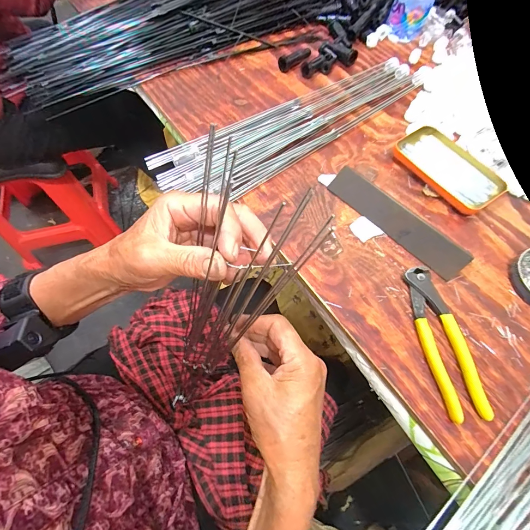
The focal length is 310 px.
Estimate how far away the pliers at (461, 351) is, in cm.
34.5
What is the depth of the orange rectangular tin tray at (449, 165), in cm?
44.4
